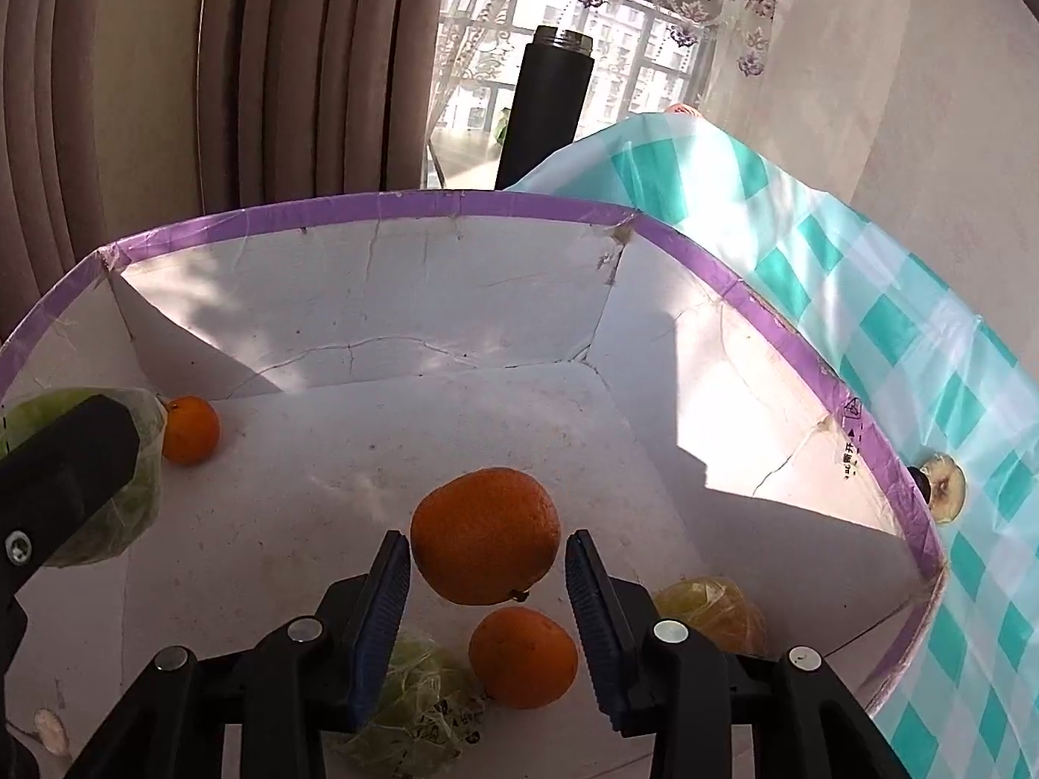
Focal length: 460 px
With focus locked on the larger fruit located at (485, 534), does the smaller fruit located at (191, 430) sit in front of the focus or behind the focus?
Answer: behind the focus
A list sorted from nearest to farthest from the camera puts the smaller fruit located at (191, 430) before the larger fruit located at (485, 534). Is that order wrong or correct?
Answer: wrong
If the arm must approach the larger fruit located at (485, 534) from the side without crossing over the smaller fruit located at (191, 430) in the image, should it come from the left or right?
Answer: right
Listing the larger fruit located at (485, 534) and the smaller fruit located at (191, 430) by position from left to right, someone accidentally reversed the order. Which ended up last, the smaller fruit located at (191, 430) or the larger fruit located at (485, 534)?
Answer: the smaller fruit
